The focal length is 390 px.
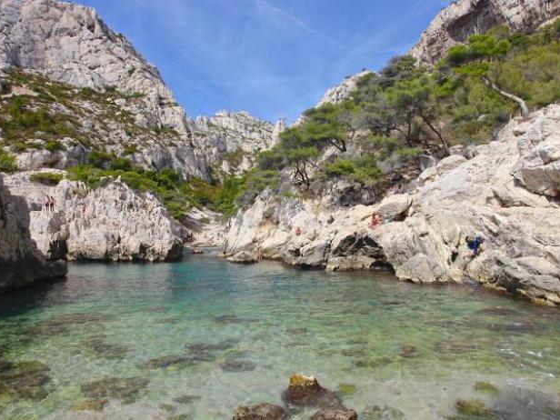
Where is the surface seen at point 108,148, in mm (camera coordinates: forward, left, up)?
(76846, 35449, 12682)

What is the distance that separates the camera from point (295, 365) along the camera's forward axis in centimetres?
919

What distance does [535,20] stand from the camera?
65916 millimetres

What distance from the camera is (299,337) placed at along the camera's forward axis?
37.5ft

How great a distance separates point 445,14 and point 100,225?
3137 inches

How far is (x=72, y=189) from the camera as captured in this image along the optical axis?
41.0m

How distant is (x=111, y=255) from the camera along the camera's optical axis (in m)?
38.6

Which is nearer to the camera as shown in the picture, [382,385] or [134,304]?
[382,385]

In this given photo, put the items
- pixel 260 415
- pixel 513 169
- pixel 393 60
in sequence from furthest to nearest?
1. pixel 393 60
2. pixel 513 169
3. pixel 260 415

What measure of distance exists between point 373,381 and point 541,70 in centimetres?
4110

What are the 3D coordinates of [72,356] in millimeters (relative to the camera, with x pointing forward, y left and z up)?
(9372, 5283, -3738)

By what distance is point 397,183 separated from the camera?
38.7m

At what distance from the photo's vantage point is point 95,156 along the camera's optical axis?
216 ft

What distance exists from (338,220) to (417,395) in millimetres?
24924

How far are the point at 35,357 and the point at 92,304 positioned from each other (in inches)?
300

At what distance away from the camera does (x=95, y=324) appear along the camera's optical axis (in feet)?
42.3

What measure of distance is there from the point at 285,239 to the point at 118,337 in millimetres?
27327

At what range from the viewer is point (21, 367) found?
8520mm

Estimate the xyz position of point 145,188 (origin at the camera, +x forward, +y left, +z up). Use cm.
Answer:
(4927, 1777, 280)

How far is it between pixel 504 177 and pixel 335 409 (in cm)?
1843

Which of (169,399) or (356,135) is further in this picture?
(356,135)

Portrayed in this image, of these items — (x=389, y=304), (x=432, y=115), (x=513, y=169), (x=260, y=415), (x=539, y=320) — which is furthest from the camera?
(x=432, y=115)

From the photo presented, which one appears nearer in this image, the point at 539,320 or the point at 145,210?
the point at 539,320
